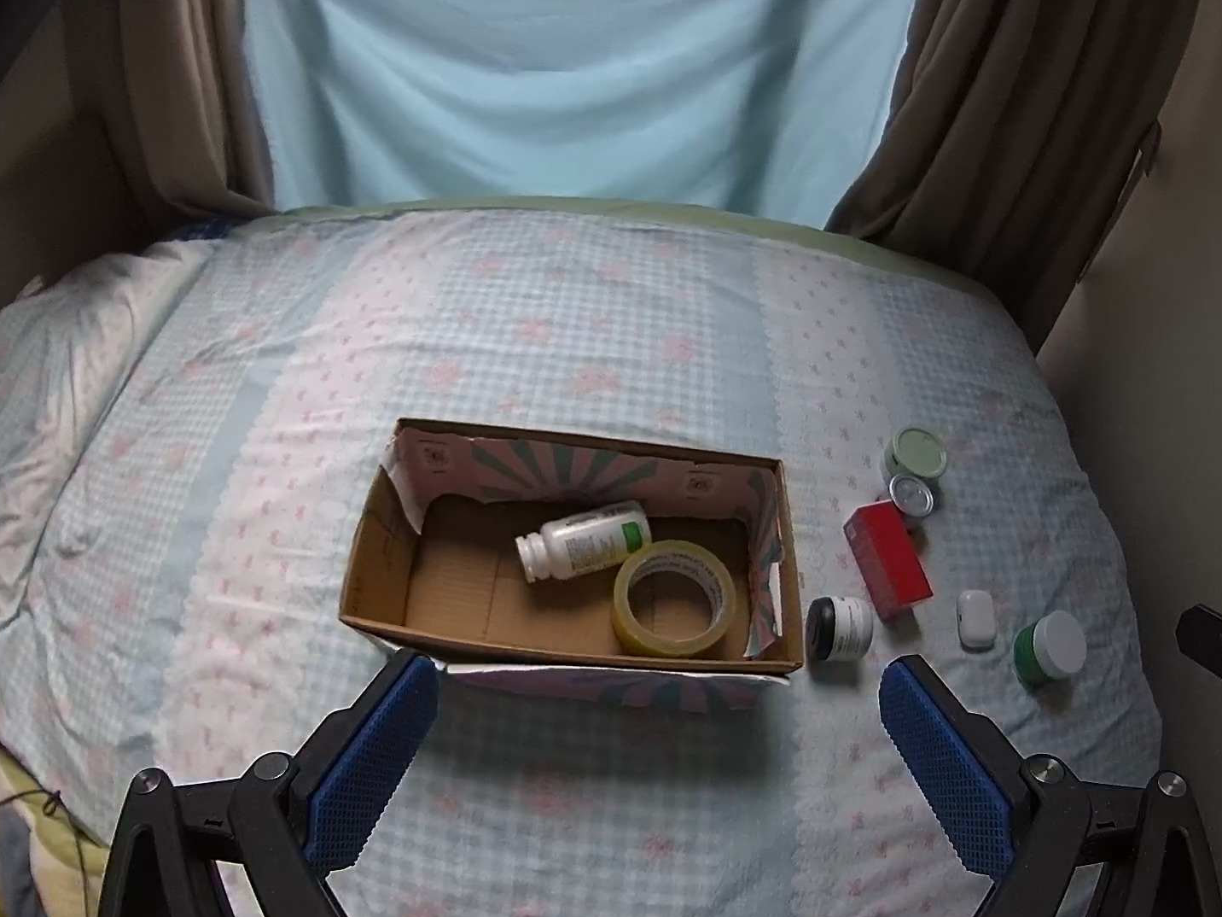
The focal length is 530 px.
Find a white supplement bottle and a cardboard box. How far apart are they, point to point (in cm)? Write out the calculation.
White supplement bottle: at (602, 537), depth ≈ 41.7 cm
Cardboard box: at (436, 575), depth ≈ 42.5 cm
Difference in the image plane ≈ 15.2 cm
Depth difference = 42.5 - 41.7 = 0.8 cm
Total distance = √(difference in the image plane² + depth difference²) = √(15.2² + 0.8²) = 15.2 cm
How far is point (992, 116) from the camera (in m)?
0.519
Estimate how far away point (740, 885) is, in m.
0.323
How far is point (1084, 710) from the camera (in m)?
0.409
